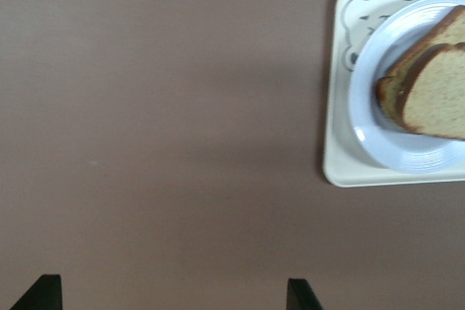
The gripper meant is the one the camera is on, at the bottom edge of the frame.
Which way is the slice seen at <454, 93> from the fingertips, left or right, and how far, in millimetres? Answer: right: 306 millimetres
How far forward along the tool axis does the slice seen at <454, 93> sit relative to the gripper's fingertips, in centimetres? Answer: 28.7 centimetres
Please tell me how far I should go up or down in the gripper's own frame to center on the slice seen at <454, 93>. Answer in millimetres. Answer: up: 109 millimetres
